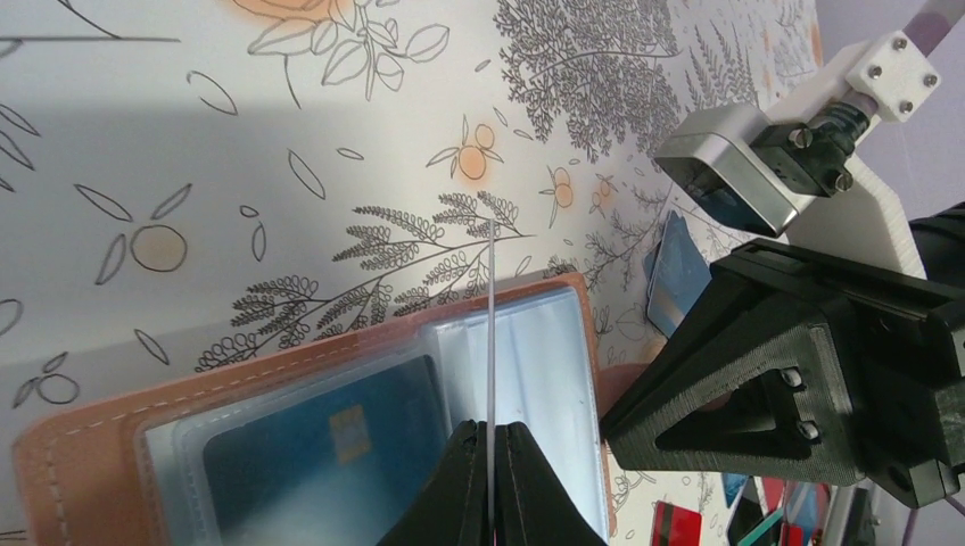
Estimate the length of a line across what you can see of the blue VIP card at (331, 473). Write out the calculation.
True span ≈ 5.3 cm
Opposite edges: (215, 517), (445, 432)
Span in the image = √((445 − 215)² + (517 − 432)²) = 245 px
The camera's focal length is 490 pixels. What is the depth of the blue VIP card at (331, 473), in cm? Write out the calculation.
Depth = focal length × true span / span in the image = 490 × 5.3 / 245 = 10.6 cm
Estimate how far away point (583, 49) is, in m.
0.202
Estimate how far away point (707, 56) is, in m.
0.301
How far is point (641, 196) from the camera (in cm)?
23.0
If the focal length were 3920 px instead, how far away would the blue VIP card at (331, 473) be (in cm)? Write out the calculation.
Depth = focal length × true span / span in the image = 3920 × 5.3 / 245 = 84.8 cm
